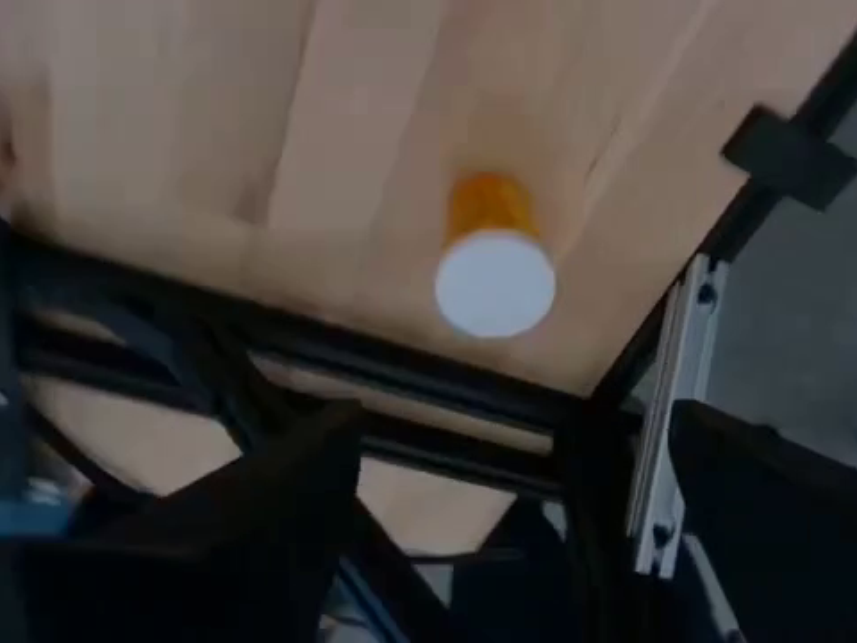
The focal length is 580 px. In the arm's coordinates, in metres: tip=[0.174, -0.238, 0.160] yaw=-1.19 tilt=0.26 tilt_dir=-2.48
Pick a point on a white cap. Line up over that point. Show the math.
White cap: pixel (493, 274)
Spot straight below the gripper: (466, 146)
Error right in the picture ≈ 0.005 m
Error up in the picture ≈ -0.027 m
Picture right, in the arm's axes = (cos(yaw), sin(yaw)) = (cos(-1.19), sin(-1.19)) = (0.372, -0.928)
Picture up, in the arm's axes = (-sin(yaw), cos(yaw)) = (0.928, 0.372)
Move = error right · picture right + error up · picture up = 0.005 · (0.372, -0.928) + (-0.027) · (0.928, 0.372) = (-0.023, -0.015) m
New position = tip + move = (0.174, -0.238) + (-0.023, -0.015) = (0.151, -0.253) m
Length of the move = √((-0.023)² + (-0.015)²) = 0.027 m
Already lined up (within 0.02 m)? 0.027 ≥ 0.02, so no
